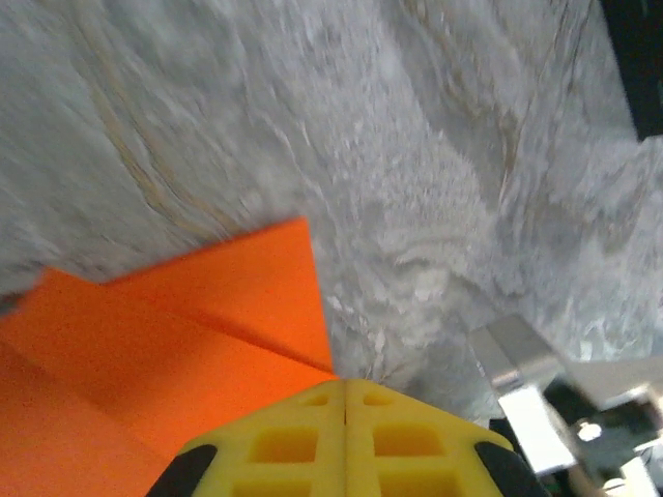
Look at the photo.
Which object has the greater depth, the point at 283,425 or the point at 62,351?

point at 62,351

Which is the more distant of the point at 490,330 and the point at 117,175?

point at 490,330

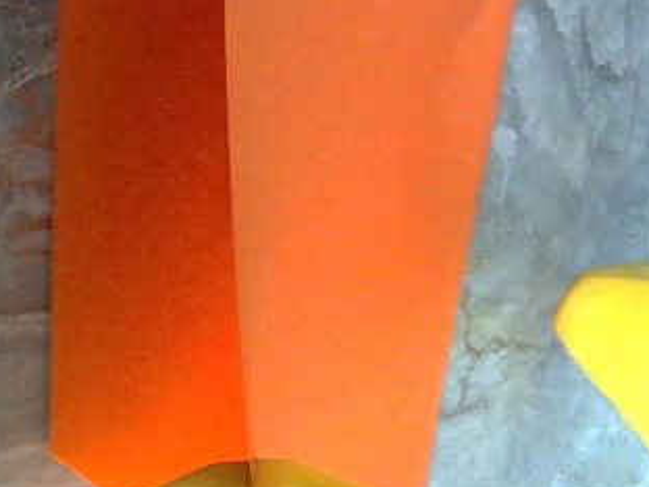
Which object has the greater depth, the point at 529,88 or the point at 612,365?

point at 612,365

Which is the more distant of the point at 144,136 and the point at 533,215?

point at 533,215

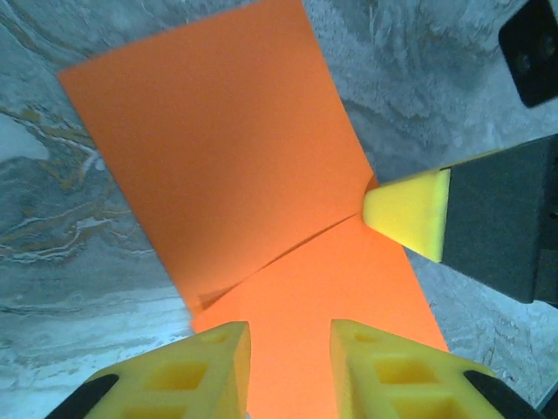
Which object has the greater depth, the point at 269,376 or the point at 357,240?

point at 357,240

Which is the more distant of the point at 313,202 and the point at 483,264?

point at 313,202

